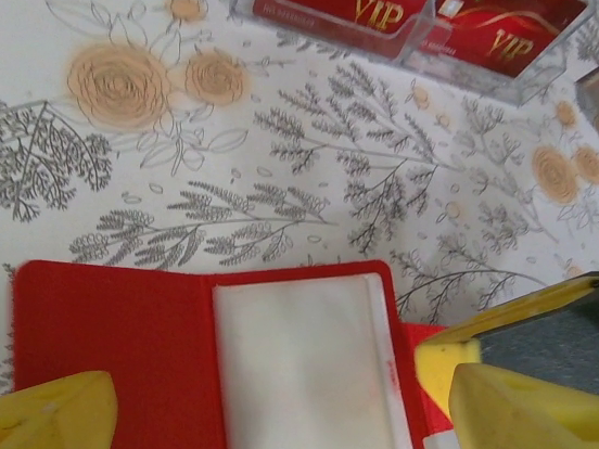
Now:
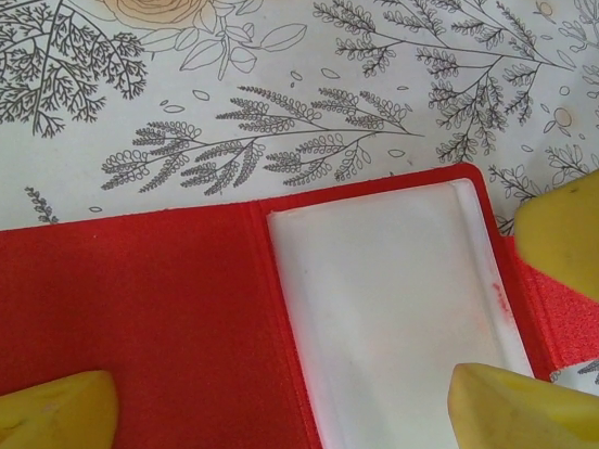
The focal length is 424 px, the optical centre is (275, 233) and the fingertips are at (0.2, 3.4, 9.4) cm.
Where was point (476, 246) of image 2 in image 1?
[378, 330]
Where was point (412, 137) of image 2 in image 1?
[328, 225]
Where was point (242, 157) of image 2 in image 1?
[186, 241]
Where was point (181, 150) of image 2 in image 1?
[137, 234]
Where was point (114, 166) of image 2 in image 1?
[79, 247]
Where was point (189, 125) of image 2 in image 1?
[144, 213]
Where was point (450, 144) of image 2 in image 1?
[359, 232]
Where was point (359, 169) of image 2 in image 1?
[282, 252]
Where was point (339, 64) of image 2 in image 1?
[272, 164]
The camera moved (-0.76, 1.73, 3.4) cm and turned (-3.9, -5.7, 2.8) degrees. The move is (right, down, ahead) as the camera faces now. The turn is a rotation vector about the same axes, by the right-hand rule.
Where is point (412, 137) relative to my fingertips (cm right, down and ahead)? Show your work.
Match in image 1: (328, 225)
Lens distortion: small
Corrected for the turn = (328, 225) rotated by (3.9, 5.7, -2.8) degrees = (371, 192)
Shift in y = 192 - 137 = 55 px
Pixels from centre = 192 - 233 = -41 px
Depth = (focal length * move down - pixels from centre * move ahead) / shift = (424 * 1.73 - (-41) * 3.4) / 55 = (733.52 - (-139.4)) / 55 = 872.92 / 55 = 15.9 cm
Right of the camera = (x - centre x) * depth / focal length = (412 - 275) * 15.9 / 424 = 5.1 cm
Down from the camera = (y - centre y) * depth / focal length = (137 - 233) * 15.9 / 424 = -3.6 cm
Offset = (right, down, depth) - fingertips = (5.1, -3.6, 15.9) - (0.2, 3.4, 9.4) = (4.9, -7.0, 6.5) cm
Between the fingers? no
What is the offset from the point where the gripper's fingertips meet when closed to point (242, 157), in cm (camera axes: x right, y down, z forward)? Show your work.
Match in image 1: (186, 241)
Lens distortion: small
Corrected for the turn = (186, 241) rotated by (3.9, 5.7, -2.8) degrees = (229, 215)
Shift in y = 215 - 157 = 58 px
Pixels from centre = 215 - 233 = -18 px
Depth = (focal length * move down - pixels from centre * move ahead) / shift = (424 * 1.73 - (-18) * 3.4) / 58 = (733.52 - (-61.2)) / 58 = 794.72 / 58 = 13.7 cm
Right of the camera = (x - centre x) * depth / focal length = (242 - 275) * 13.7 / 424 = -1.1 cm
Down from the camera = (y - centre y) * depth / focal length = (157 - 233) * 13.7 / 424 = -2.5 cm
Offset = (right, down, depth) - fingertips = (-1.1, -2.5, 13.7) - (0.2, 3.4, 9.4) = (-1.3, -5.9, 4.3) cm
Between the fingers? no
